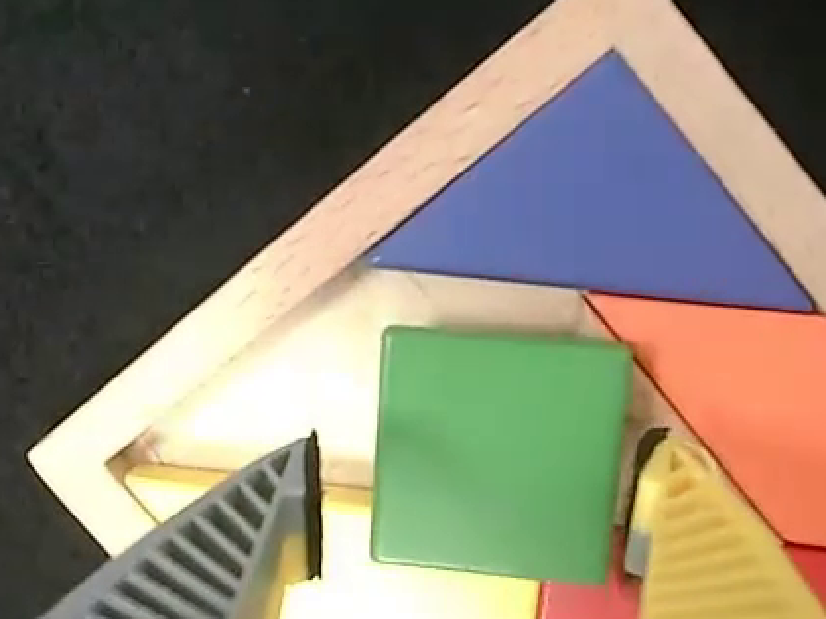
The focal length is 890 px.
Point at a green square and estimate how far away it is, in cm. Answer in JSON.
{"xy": [505, 452], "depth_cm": 12.9}
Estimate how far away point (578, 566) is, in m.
0.130
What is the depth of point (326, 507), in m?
0.144
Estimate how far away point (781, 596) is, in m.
0.094
